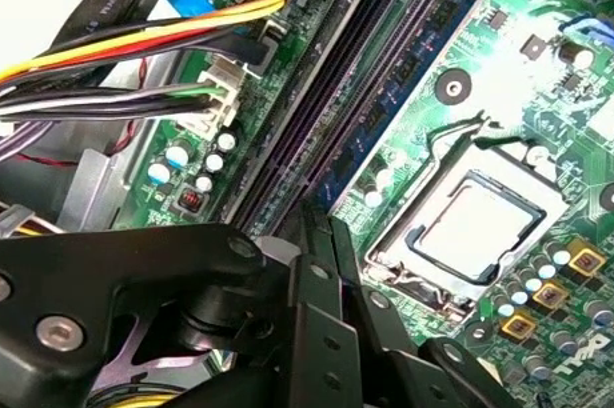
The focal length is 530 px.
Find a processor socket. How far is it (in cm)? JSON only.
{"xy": [479, 208], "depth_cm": 19.1}
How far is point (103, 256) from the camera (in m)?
0.094
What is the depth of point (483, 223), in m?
0.194
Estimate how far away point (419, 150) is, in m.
0.186
